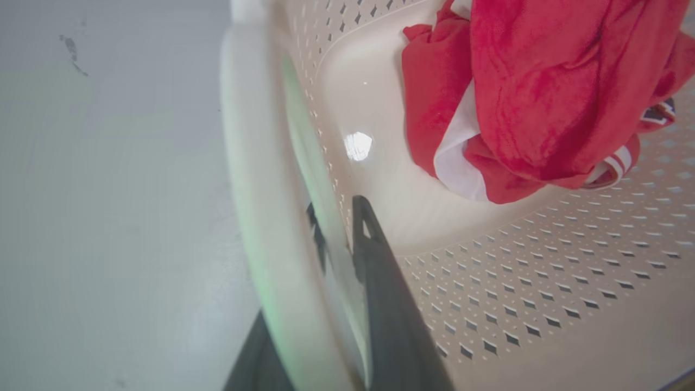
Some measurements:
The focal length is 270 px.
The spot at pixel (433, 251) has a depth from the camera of 260 mm.
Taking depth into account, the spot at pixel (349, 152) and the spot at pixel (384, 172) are 37 mm apart.
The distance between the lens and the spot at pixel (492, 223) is 263 mm.
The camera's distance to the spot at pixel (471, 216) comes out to 263 mm.
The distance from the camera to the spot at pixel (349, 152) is 244 mm.
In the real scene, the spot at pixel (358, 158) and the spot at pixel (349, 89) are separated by 61 mm, point to point.
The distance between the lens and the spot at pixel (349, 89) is 235 mm.
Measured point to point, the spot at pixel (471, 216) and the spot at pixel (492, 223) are 21 mm apart.
